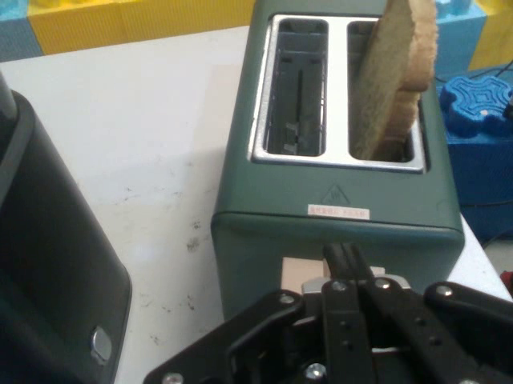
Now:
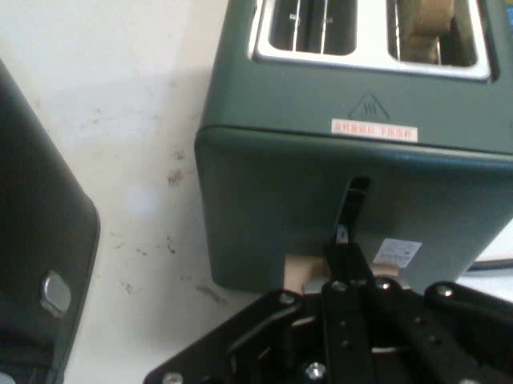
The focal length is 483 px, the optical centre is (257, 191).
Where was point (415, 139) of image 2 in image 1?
[368, 218]
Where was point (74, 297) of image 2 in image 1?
[114, 348]
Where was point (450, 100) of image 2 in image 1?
[393, 187]
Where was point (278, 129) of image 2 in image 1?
[270, 213]
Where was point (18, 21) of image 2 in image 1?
[59, 116]
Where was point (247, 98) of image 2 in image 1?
[247, 191]
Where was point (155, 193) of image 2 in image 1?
[177, 258]
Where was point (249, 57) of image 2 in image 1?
[248, 159]
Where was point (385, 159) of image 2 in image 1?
[347, 233]
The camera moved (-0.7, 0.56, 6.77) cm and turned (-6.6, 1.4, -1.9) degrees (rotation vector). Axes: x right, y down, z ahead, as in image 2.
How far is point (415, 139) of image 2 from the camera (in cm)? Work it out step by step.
In image 1: (368, 218)
Lens distortion: small
Without the rotation = (368, 218) rotated by (6.6, -1.4, 1.9) degrees = (356, 166)
Shift in x = 356 - 415 = -59 px
Pixels from centre = 356 - 257 = 99 px
Depth = (focal length · move right - pixels from centre · move ahead) / shift = (483 · (-0.7) - 99 · 6.77) / (-59) = (-338.1 - 670.23) / (-59) = -1008.33 / (-59) = 17.1 cm
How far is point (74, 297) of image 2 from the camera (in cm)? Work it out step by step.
In image 1: (114, 348)
Lens distortion: small
Without the rotation = (114, 348) rotated by (6.6, -1.4, 1.9) degrees = (101, 285)
Shift in x = 101 - 74 = 27 px
Pixels from centre = 101 - 257 = -156 px
Depth = (focal length · move right - pixels from centre · move ahead) / shift = (483 · (-0.7) - (-156) · 6.77) / 27 = (-338.1 - (-1056.12)) / 27 = 718.02 / 27 = 26.6 cm
